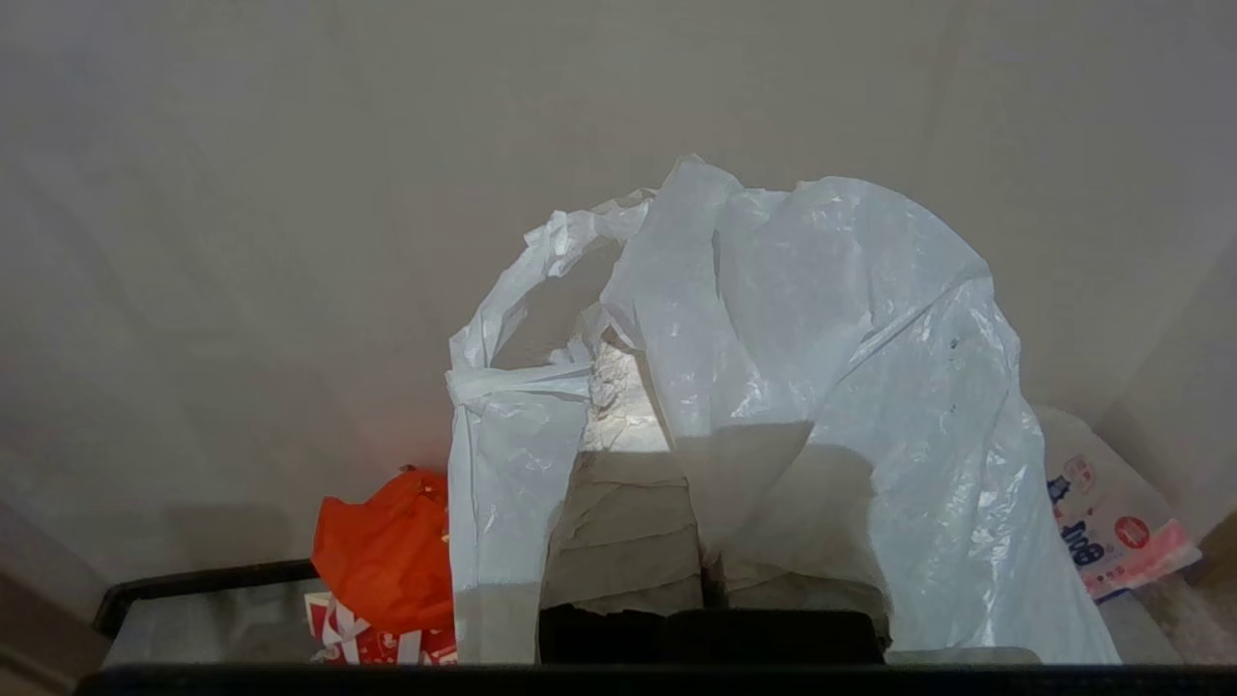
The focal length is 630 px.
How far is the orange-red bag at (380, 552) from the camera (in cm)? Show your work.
True size ≈ 16.4 cm
Endpoints: (377, 492), (384, 630)
Size in pixels = √((384 − 377)² + (630 − 492)²) = 138 px
Depth = focal length × true size ÷ size in pixels = 630 × 16.4 ÷ 138 = 74.9 cm
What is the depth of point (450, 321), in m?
0.70
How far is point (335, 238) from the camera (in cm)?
61.8
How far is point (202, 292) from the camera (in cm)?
64.6
